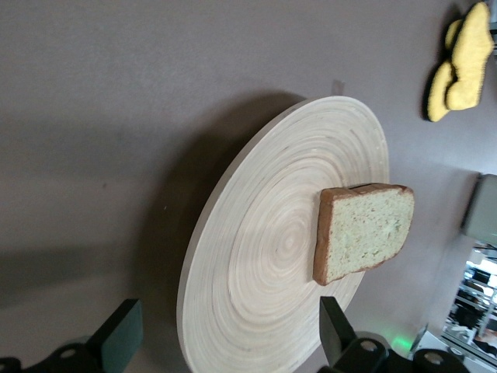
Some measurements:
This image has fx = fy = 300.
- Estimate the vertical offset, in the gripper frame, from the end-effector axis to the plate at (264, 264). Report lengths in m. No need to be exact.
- down: 0.02 metres
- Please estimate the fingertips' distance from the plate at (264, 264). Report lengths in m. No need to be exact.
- around 0.13 metres
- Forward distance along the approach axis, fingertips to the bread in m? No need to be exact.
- around 0.19 metres
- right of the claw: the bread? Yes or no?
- yes
